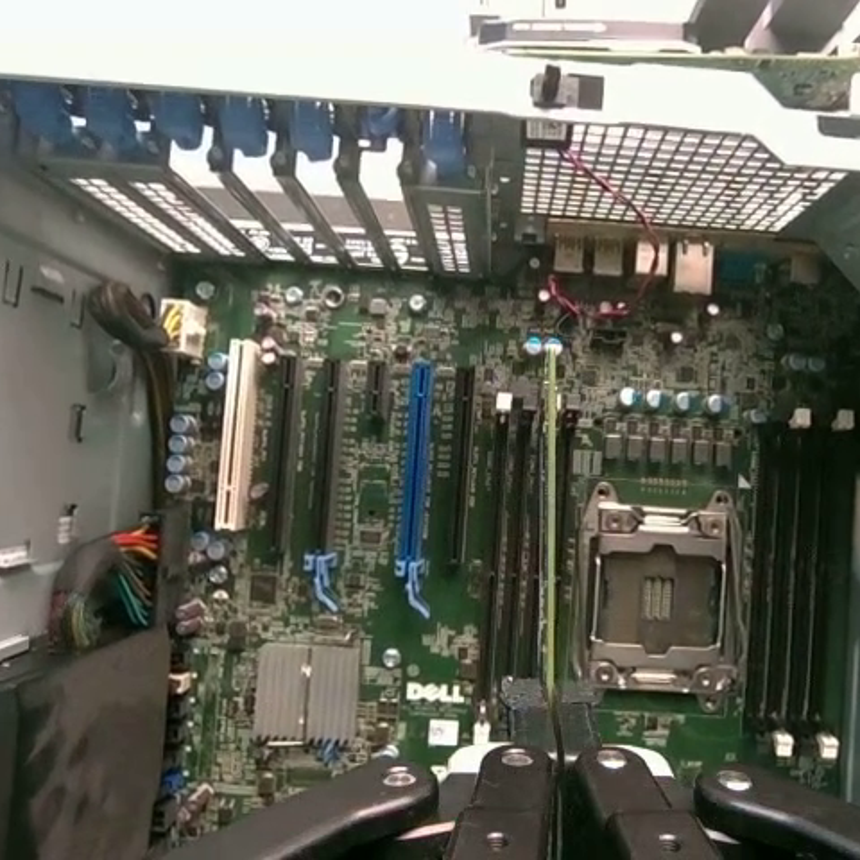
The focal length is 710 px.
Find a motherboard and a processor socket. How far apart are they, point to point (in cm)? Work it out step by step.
Motherboard: pixel (359, 464), depth ≈ 33.3 cm
Processor socket: pixel (656, 595), depth ≈ 33.0 cm
Difference in the image plane ≈ 15.3 cm
Depth difference = 33.3 - 33.0 = 0.3 cm
Distance = √(difference in the image plane² + depth difference²) = √(15.3² + 0.3²) = 15.3 cm
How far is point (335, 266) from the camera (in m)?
0.33
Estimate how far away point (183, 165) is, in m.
0.23
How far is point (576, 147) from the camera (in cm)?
23.7
